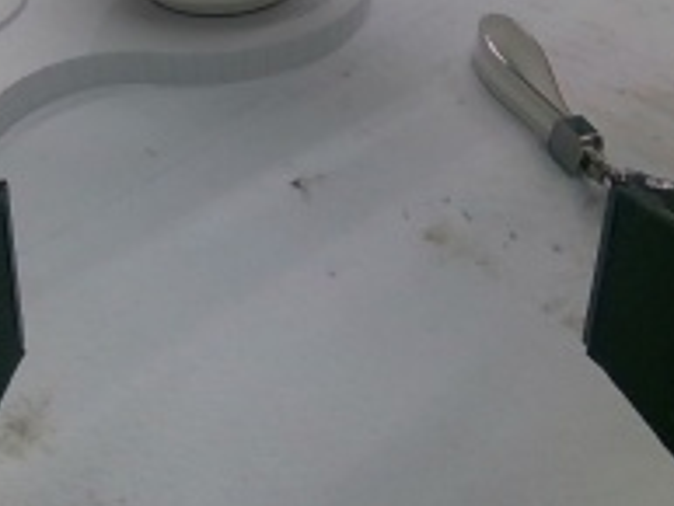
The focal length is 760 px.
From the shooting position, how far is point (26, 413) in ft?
0.64

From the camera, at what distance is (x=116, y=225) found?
0.25 meters

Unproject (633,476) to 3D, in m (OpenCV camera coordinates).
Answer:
(0.073, 0.055, 0.202)

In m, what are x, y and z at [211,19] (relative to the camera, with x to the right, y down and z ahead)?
(-0.055, -0.102, 0.320)

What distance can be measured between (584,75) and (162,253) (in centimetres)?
20.0

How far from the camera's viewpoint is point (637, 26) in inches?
14.39

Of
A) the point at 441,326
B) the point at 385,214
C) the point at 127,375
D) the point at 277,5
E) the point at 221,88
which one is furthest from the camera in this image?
the point at 277,5

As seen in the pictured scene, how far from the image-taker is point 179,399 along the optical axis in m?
0.20

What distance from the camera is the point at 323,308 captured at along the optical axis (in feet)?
0.76

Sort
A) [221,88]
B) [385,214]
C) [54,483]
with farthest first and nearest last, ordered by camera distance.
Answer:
[221,88]
[385,214]
[54,483]

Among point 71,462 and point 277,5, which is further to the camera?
point 277,5

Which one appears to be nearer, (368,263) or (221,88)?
(368,263)

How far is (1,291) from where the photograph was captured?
9.3 cm

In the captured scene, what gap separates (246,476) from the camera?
0.19 m

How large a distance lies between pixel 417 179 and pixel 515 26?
94 mm

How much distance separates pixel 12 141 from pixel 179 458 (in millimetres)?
153

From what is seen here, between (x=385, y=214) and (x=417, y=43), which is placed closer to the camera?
(x=385, y=214)

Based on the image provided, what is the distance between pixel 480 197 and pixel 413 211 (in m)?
0.03

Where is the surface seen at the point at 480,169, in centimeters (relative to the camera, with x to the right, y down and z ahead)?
(5.1, -3.1, 28.3)

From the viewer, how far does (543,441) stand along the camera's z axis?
8.14 inches

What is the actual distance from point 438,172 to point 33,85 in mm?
161

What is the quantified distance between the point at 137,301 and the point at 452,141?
0.14m

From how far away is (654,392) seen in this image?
0.10 metres
